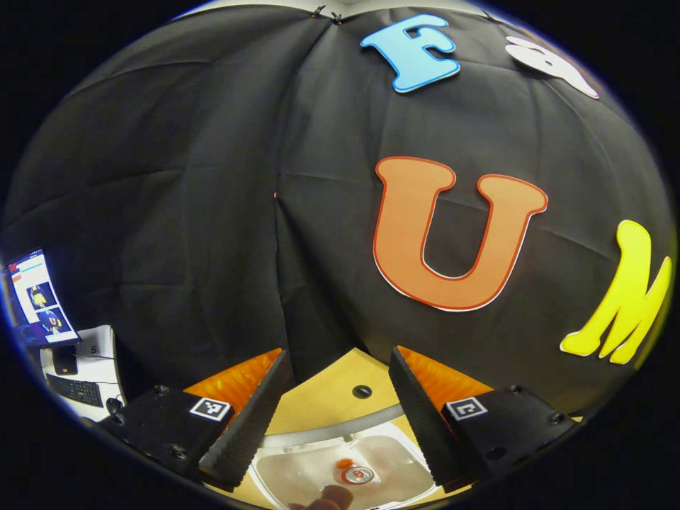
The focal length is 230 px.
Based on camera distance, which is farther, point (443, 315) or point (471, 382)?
point (443, 315)

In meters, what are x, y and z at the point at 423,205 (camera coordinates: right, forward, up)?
(0.146, 0.368, 0.100)

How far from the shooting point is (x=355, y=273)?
48.6 cm

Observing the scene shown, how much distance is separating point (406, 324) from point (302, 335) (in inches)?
14.29

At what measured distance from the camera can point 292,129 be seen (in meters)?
0.48

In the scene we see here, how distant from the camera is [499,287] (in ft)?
1.01

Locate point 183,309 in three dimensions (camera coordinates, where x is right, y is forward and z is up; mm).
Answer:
(-471, 547, -184)

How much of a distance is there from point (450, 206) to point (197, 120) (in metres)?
0.60

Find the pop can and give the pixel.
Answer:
[355, 473]

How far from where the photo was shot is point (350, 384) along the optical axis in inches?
19.13

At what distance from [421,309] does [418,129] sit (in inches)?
15.42

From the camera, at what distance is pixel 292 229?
0.57m

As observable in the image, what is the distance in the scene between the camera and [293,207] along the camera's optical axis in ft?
1.77

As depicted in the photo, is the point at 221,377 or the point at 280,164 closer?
the point at 221,377

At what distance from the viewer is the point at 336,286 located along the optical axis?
1.739ft

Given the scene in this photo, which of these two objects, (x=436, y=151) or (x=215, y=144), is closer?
(x=436, y=151)

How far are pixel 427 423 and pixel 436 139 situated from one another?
432 mm

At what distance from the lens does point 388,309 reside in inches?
17.97
